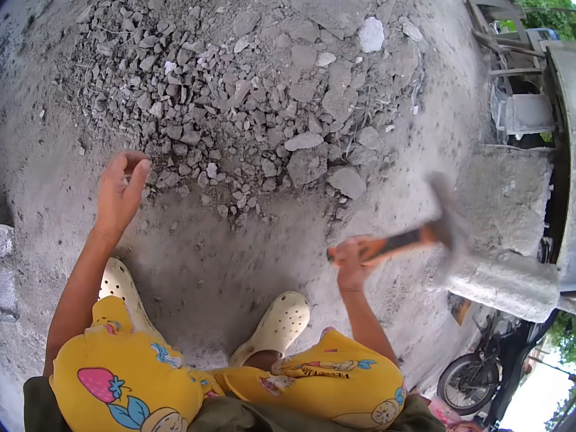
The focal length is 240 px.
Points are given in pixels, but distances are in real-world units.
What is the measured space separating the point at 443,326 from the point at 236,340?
51.23 inches

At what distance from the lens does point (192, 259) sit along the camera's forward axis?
1.367 feet

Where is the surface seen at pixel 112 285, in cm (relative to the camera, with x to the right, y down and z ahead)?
(-30.8, 12.1, 31.2)

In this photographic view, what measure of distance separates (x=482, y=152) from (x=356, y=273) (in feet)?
3.191

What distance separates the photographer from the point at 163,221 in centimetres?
38.3

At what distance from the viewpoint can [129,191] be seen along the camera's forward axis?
24.4 cm

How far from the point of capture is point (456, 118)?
728 mm

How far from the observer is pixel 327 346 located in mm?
310

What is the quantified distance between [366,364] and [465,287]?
0.757 metres

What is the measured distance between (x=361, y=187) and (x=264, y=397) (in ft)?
1.541

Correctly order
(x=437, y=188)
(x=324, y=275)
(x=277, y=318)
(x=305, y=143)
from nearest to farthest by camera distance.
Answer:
(x=437, y=188), (x=305, y=143), (x=277, y=318), (x=324, y=275)

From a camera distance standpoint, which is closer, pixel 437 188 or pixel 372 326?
pixel 437 188

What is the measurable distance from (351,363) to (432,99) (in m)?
0.839

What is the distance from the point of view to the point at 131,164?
25.8 centimetres

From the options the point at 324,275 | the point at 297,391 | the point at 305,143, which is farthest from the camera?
the point at 324,275

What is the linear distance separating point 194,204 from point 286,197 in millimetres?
185

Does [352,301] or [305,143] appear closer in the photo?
[352,301]

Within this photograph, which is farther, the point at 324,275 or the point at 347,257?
the point at 324,275

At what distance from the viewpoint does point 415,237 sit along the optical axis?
0.230 m

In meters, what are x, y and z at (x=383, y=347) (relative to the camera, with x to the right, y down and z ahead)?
(0.173, 0.241, 0.354)

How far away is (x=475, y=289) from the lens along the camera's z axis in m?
0.636

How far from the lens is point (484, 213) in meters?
0.672

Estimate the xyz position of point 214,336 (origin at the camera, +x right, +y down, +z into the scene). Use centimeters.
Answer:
(-16.8, 27.2, 46.4)
